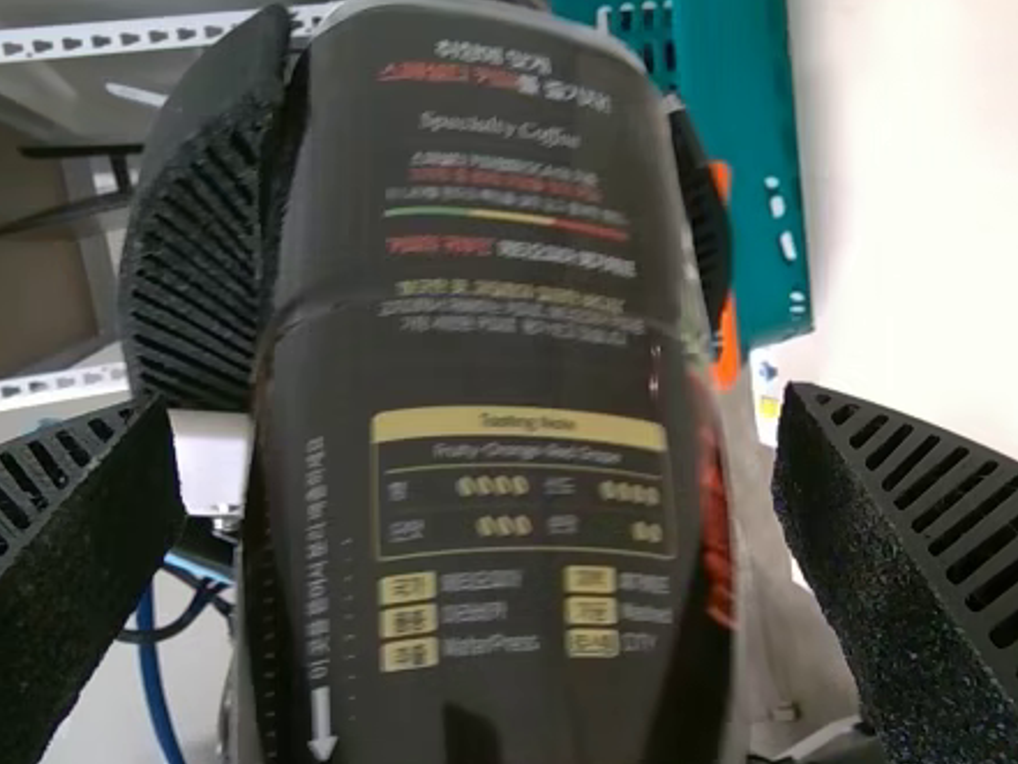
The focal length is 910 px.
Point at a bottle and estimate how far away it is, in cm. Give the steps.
Location: (488, 382)
Endpoints: (254, 415), (710, 403)
Apparent size = √((710 − 254)² + (415 − 403)²) = 456 px
Physical size ≈ 4.9 cm
Distance = focal length × physical size / apparent size = 910 × 4.9 / 456 = 9.8 cm
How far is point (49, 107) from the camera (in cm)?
123.0
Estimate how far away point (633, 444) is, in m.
0.092
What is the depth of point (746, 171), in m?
0.520
